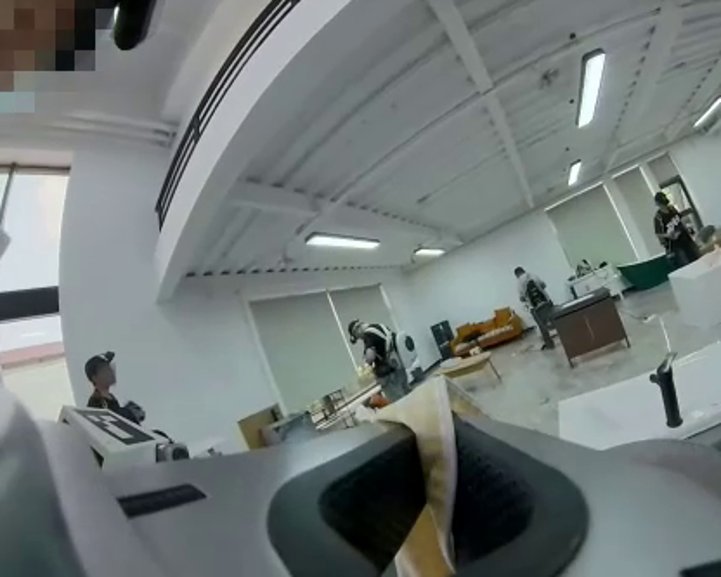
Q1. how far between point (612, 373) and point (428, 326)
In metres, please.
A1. Around 4.127 metres, point to point.

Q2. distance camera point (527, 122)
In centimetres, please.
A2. 216.0 centimetres or so.

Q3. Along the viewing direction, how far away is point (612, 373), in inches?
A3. Its depth is about 67.6 inches.

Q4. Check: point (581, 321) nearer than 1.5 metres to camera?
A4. no

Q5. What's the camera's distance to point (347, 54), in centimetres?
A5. Looks like 127.4 centimetres.

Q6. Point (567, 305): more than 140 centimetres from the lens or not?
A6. yes

